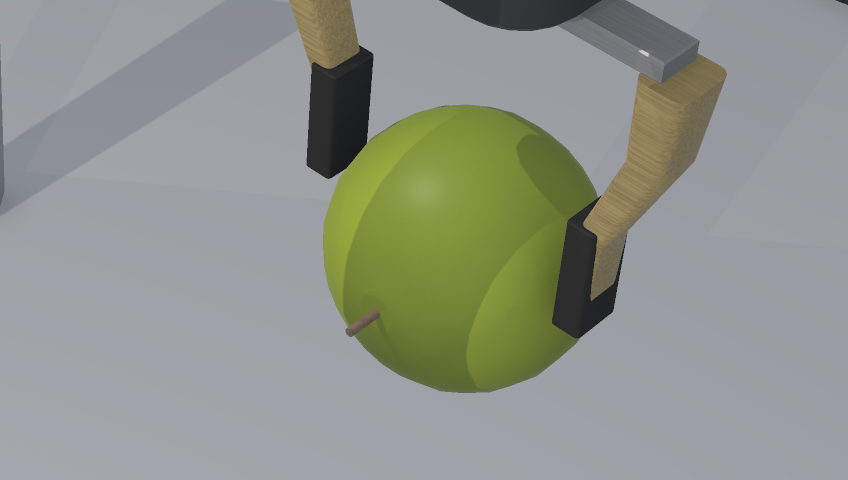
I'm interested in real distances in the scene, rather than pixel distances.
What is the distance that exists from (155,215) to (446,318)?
165.8 centimetres

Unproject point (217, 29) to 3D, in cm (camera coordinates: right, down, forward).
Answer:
(-22.2, -22.6, 244.5)

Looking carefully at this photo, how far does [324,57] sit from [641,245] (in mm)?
1675

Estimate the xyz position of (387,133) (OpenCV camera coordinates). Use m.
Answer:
(-0.009, -0.027, 0.583)

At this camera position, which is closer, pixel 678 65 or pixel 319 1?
pixel 678 65

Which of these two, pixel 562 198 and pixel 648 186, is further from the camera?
pixel 562 198

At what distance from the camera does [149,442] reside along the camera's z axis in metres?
1.967

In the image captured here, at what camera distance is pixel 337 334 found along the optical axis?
2.095m

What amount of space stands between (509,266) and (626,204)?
0.145 feet

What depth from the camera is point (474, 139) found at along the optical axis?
0.569m

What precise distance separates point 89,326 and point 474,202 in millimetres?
1548

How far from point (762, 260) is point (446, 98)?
1.261 feet

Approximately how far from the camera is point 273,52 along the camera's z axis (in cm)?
242.3

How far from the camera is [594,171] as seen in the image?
7.606 ft

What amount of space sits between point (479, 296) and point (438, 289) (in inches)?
0.40

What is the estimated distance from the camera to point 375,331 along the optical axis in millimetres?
579

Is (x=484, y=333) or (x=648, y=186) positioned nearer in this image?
(x=648, y=186)

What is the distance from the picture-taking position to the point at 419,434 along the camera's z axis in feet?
6.581

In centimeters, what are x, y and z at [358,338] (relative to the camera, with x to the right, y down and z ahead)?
(-1.7, 2.6, 59.3)

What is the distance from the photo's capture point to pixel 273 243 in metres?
2.184

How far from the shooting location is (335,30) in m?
0.578
